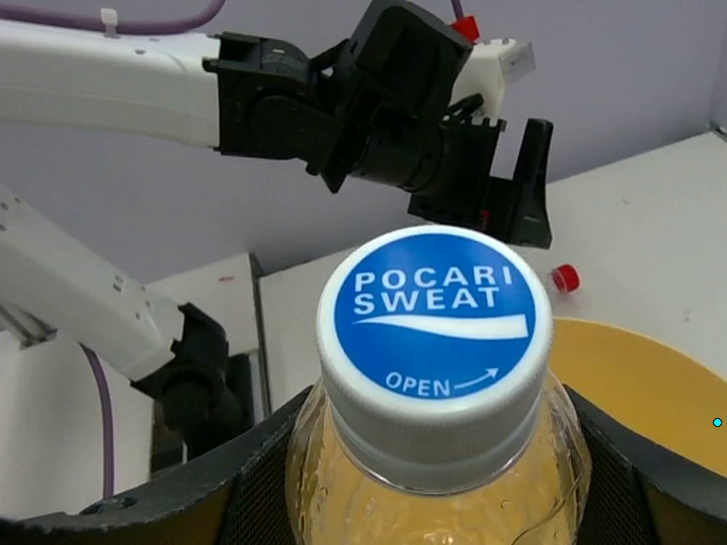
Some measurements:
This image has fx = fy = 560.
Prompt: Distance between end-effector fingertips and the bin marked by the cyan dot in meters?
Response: 0.187 metres

